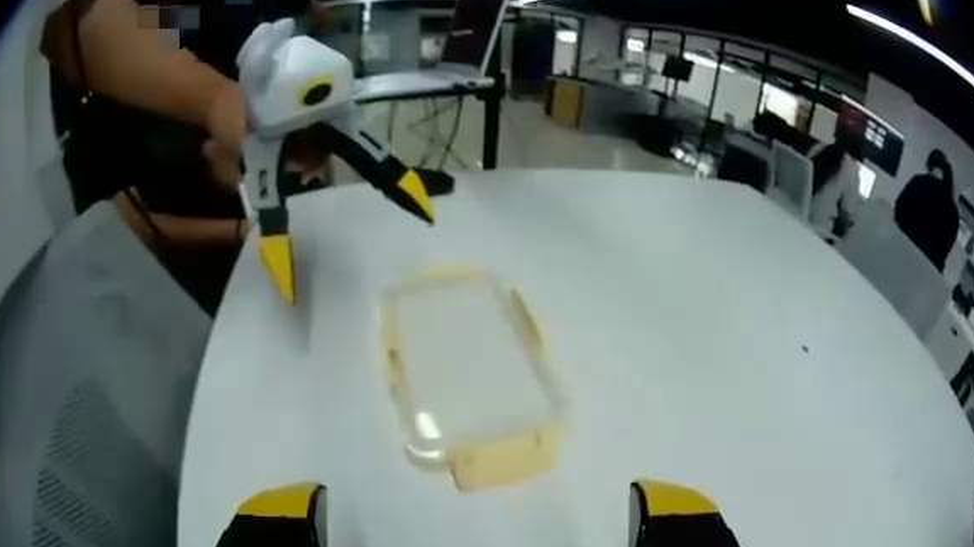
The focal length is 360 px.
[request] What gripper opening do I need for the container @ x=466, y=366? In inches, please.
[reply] It measures about 4.5 in.
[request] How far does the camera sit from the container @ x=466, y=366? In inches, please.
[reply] About 10.1 in from the camera.
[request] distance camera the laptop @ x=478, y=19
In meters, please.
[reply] About 0.509 m.
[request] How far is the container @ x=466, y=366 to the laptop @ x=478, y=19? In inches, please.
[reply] The distance is about 25.7 in.
